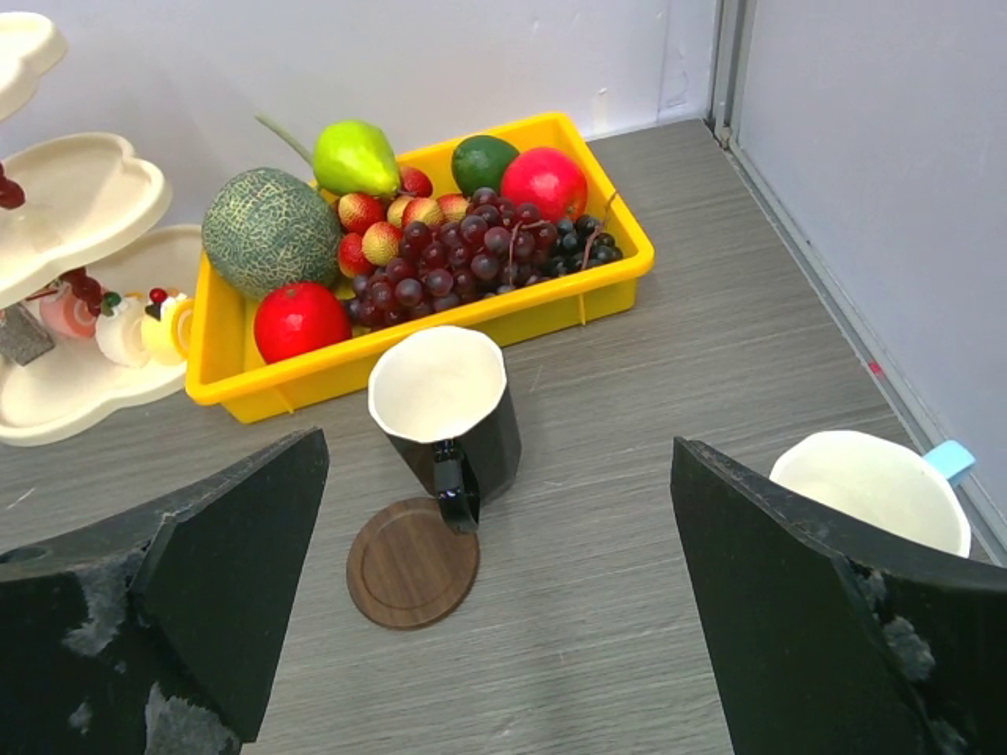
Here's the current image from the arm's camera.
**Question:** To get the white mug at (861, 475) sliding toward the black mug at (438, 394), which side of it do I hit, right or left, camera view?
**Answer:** Right.

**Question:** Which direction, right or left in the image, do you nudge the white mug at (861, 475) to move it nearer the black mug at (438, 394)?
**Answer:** Left.

